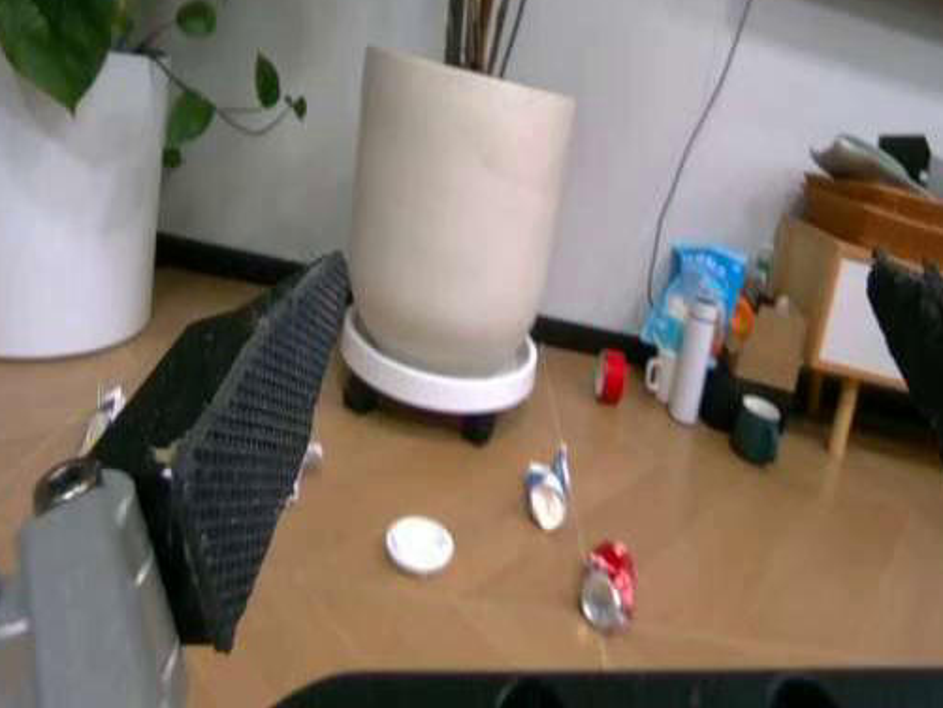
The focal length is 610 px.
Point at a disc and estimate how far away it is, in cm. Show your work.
Location: (418, 547)
Endpoints: (384, 546), (454, 546)
Span in the image = 454 - 384 = 70 px
Physical span: about 9.6 cm
Distance = focal length * physical span / span in the image = 610 * 9.6 / 70 = 83.7 cm
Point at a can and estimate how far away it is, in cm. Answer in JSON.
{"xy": [603, 582], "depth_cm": 81.5}
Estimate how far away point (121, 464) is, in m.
0.067
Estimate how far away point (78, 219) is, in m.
1.027
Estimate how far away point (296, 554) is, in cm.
80.0
